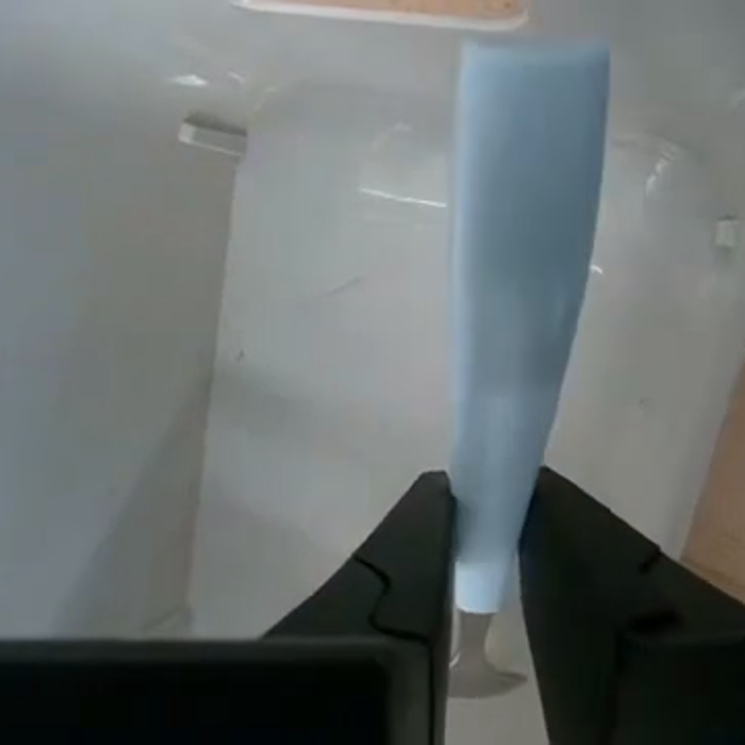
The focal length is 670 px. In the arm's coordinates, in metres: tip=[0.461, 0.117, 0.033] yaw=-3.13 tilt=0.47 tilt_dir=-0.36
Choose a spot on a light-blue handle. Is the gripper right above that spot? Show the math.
Light-blue handle: pixel (532, 85)
Where the gripper would land: (545, 436)
Error right in the image ≈ 0.016 m
Error up in the image ≈ 0.055 m
Image right, in the arm's axes = (cos(yaw), sin(yaw)) = (cos(-3.13), sin(-3.13)) = (-1.000, -0.012)
Image up, in the arm's axes = (-sin(yaw), cos(yaw)) = (0.012, -1.000)
Move = error right × image right + error up × image up = 0.016 × (-1.000, -0.012) + 0.055 × (0.012, -1.000) = (-0.015, -0.055) m
New position = tip + move = (0.461, 0.117) + (-0.015, -0.055) = (0.446, 0.062) m
Distance to move = √((-0.015)² + (-0.055)²) = 0.057 m
Lined up (within 0.02 m)? 0.057 ≥ 0.02, so no
